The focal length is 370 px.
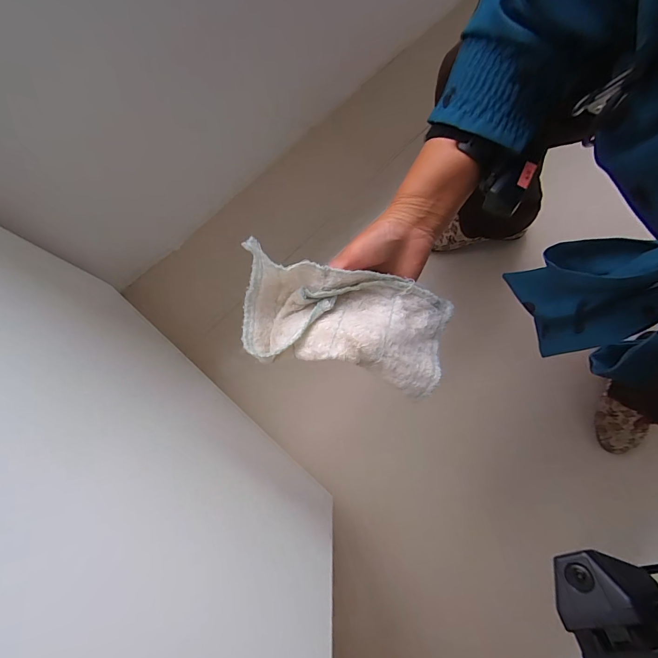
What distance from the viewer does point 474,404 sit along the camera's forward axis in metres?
0.76

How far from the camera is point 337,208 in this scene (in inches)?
37.53

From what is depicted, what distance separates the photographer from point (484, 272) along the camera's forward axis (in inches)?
30.96

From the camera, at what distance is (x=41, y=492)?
44.2cm

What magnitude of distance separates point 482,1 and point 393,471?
27.11 inches

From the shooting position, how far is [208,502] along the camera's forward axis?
20.81 inches

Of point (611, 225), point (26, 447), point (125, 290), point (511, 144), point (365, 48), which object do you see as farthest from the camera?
point (611, 225)

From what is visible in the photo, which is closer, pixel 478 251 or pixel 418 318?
pixel 418 318

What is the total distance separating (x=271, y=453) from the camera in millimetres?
606

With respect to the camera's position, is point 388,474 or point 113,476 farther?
point 388,474

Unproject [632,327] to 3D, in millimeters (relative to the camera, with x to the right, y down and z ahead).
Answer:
(209, -1, 252)

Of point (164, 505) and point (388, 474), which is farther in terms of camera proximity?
point (388, 474)

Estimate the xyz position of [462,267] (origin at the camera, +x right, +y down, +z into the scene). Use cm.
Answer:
(28.9, -13.3, 79.0)

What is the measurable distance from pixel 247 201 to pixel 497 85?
2.160 feet

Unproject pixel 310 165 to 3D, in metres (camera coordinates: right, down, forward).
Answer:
(-0.045, -0.385, 0.863)

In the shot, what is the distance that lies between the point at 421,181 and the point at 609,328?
0.655 ft

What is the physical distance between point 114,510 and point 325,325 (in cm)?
37.8

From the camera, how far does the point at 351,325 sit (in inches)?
13.81

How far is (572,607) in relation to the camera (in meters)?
0.17

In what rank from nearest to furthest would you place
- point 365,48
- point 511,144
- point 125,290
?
point 511,144
point 365,48
point 125,290

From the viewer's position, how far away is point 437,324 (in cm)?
39.1

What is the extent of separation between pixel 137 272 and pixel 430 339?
67.2 centimetres

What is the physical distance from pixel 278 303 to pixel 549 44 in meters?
0.32
